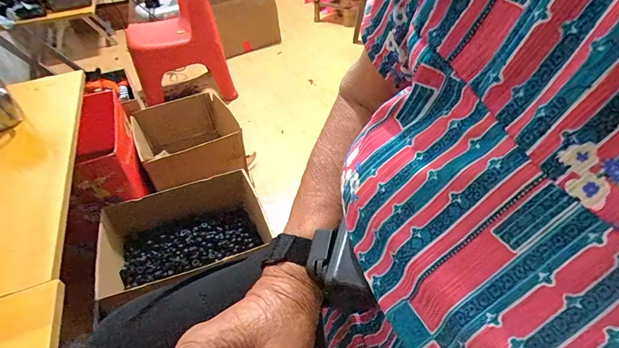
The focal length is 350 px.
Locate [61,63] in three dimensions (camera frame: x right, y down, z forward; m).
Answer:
(-1.025, -0.457, 1.427)

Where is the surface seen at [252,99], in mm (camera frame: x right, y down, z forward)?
(-278, -359, 1679)

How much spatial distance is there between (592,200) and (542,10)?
0.07 m

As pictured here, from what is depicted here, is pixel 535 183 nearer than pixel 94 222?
Yes

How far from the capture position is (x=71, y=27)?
195.5 centimetres

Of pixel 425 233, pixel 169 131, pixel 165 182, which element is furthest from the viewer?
pixel 169 131

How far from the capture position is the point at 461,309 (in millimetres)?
152

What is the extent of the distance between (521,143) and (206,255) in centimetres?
75.3

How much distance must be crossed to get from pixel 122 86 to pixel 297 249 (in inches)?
47.22

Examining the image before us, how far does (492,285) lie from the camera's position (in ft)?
0.49

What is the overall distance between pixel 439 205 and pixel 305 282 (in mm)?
111

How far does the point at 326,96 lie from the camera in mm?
1864

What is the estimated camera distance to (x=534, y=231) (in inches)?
5.46

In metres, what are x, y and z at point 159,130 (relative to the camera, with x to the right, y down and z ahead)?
(-0.507, -0.149, 1.171)

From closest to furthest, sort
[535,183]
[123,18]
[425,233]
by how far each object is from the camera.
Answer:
[535,183]
[425,233]
[123,18]

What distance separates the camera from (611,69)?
11.2cm

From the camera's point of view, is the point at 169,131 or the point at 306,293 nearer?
the point at 306,293

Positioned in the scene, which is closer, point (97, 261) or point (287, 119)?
point (97, 261)

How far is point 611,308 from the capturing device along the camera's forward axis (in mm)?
122

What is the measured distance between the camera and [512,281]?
14.4 centimetres

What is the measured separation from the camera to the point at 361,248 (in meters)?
0.21

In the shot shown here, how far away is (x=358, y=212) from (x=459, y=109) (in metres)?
0.08

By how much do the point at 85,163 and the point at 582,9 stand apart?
2.989 ft
